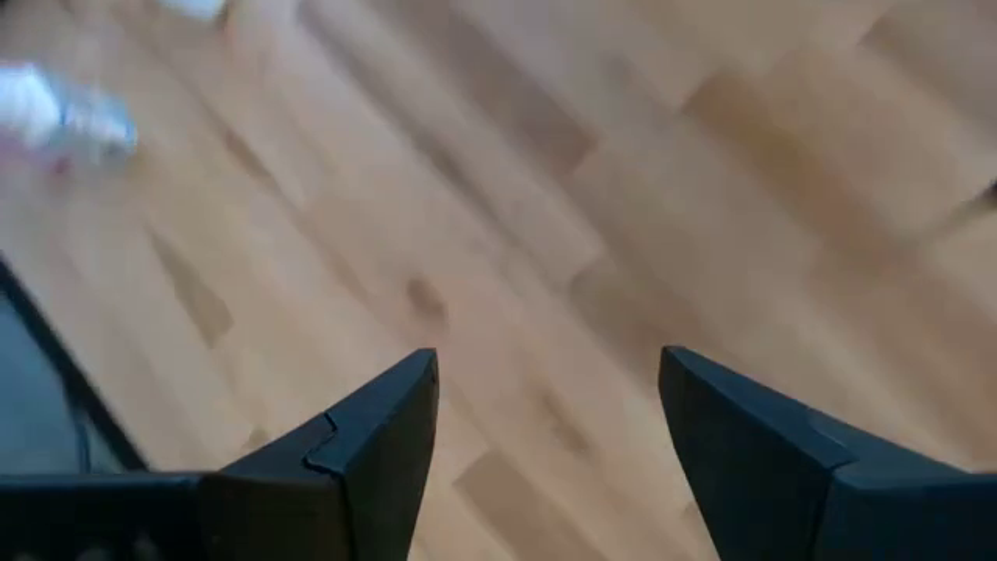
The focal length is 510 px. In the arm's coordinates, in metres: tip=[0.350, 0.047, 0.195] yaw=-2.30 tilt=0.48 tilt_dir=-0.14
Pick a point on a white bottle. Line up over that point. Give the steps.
White bottle: pixel (67, 125)
Spot straight below the gripper: (621, 323)
Error right in the picture ≈ -0.362 m
Error up in the picture ≈ 0.130 m
Picture right, in the arm's axes = (cos(yaw), sin(yaw)) = (cos(-2.30), sin(-2.30)) = (-0.666, -0.746)
Picture up, in the arm's axes = (-sin(yaw), cos(yaw)) = (0.746, -0.666)
Move = error right · picture right + error up · picture up = -0.362 · (-0.666, -0.746) + 0.130 · (0.746, -0.666) = (0.338, 0.183) m
Target = tip + move = (0.350, 0.047) + (0.338, 0.183) = (0.688, 0.230) m
Length of the move = √(0.338² + 0.183²) = 0.384 m
Lined up already (within 0.02 m)? 0.384 ≥ 0.02, so no
